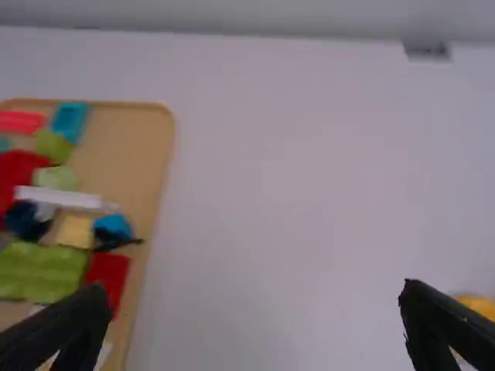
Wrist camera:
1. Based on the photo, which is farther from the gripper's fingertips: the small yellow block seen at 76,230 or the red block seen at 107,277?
small yellow block
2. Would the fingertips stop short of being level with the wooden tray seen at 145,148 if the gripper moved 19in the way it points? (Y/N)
N
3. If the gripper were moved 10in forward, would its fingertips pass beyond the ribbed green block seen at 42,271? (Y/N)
Y
